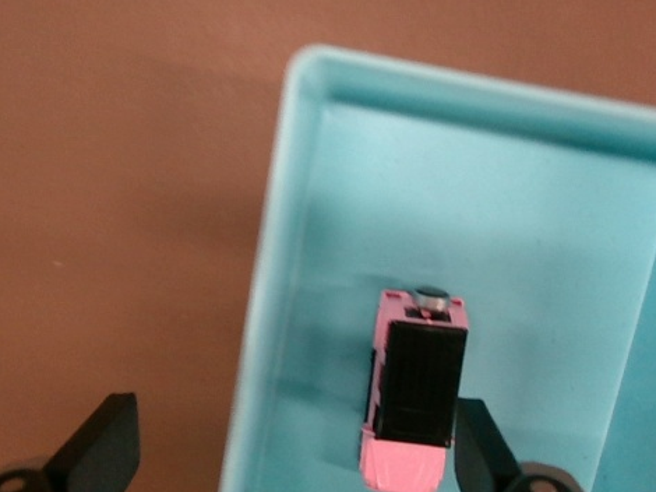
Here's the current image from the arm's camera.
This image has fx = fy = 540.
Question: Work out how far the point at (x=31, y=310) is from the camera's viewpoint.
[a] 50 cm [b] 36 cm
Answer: [b] 36 cm

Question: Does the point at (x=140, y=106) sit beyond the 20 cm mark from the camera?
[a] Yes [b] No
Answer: [a] Yes

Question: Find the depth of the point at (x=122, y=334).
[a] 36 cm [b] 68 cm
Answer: [a] 36 cm

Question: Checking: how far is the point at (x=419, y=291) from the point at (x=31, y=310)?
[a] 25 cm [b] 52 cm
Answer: [a] 25 cm

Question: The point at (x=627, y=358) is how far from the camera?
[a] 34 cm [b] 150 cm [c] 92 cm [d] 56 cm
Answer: [a] 34 cm

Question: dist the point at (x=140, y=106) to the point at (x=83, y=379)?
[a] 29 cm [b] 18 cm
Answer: [b] 18 cm

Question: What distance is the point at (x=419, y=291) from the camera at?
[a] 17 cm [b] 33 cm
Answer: [b] 33 cm

